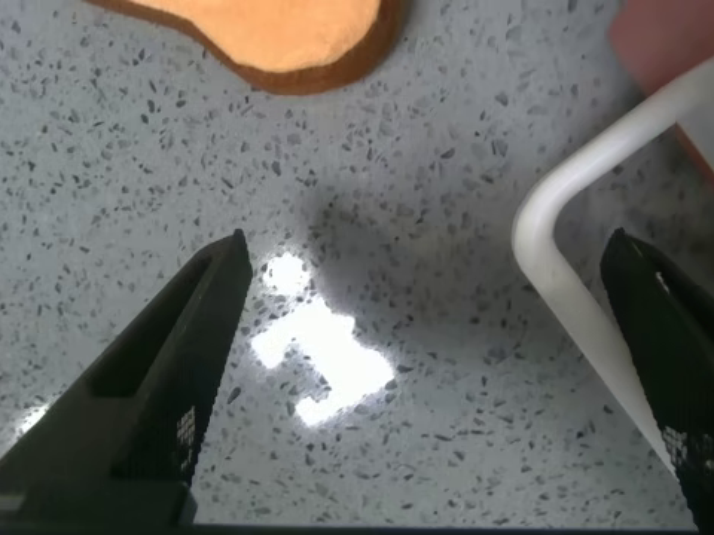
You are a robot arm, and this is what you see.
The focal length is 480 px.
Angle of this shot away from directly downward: 14 deg
